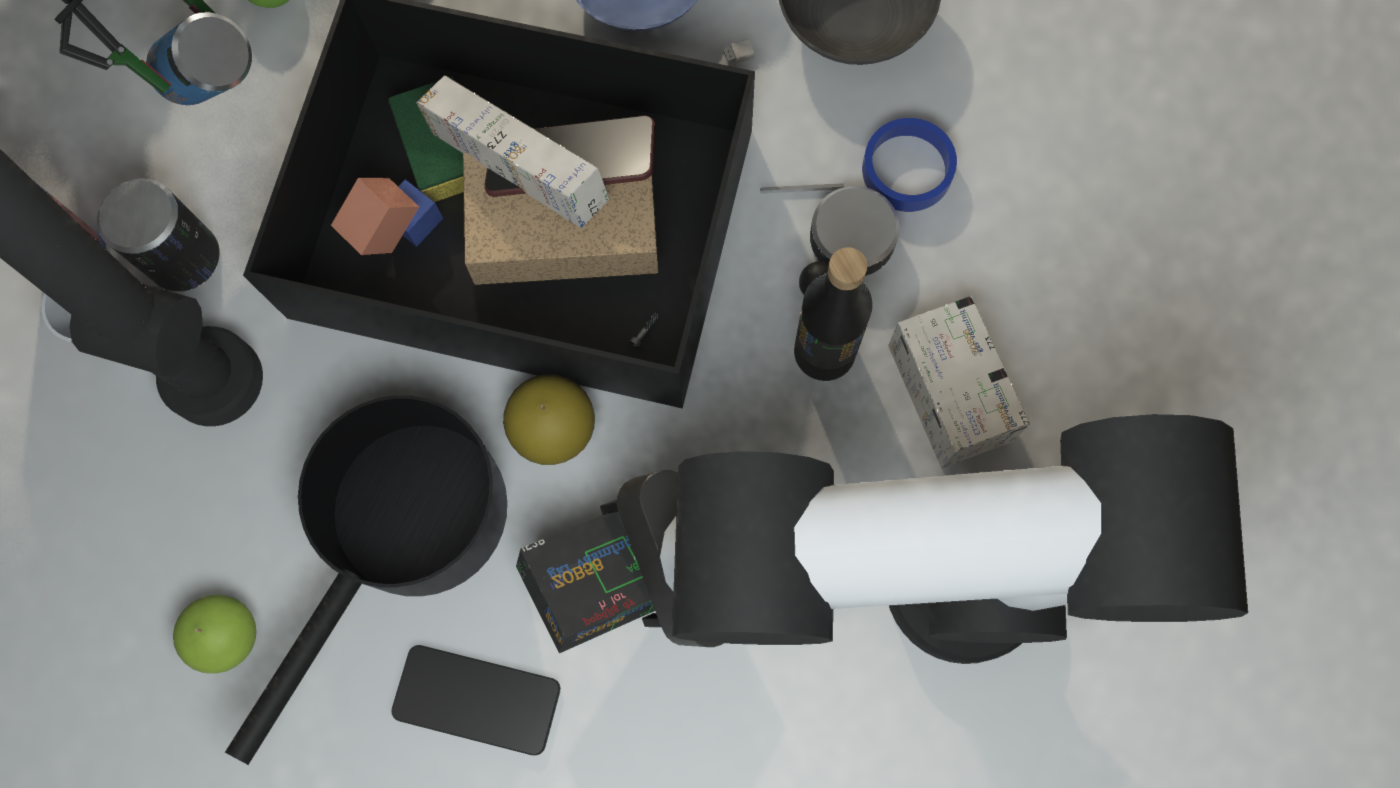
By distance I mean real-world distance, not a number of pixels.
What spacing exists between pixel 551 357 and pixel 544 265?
8.7cm

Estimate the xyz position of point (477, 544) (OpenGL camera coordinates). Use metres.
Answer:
(-0.194, -0.131, -1.102)

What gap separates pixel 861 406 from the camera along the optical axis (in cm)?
121.2

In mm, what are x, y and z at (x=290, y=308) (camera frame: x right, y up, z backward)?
(-388, 81, -1201)

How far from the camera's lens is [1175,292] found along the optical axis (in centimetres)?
123.7

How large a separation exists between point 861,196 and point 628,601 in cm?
45.8

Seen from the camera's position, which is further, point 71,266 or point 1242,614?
point 71,266

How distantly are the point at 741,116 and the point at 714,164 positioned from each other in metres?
0.120

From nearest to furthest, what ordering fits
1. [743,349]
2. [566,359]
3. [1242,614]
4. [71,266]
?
[1242,614] → [71,266] → [566,359] → [743,349]

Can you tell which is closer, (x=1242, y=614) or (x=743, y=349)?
(x=1242, y=614)

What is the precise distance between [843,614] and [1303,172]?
64.5 centimetres

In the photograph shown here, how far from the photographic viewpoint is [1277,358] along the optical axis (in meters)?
1.218

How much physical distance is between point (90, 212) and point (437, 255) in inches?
14.09

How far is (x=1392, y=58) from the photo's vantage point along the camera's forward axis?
1.301 meters

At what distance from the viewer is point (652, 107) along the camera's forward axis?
4.200 feet

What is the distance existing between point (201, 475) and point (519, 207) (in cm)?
39.8

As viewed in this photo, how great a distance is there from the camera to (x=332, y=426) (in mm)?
1116

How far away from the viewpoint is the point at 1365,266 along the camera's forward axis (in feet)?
4.073

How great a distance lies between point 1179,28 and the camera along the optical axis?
4.308 ft

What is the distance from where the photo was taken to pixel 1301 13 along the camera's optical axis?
4.317 feet

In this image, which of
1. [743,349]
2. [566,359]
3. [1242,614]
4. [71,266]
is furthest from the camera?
[743,349]

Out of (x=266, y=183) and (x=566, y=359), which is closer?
(x=566, y=359)

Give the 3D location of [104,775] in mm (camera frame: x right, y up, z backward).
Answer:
(-533, -341, -1132)
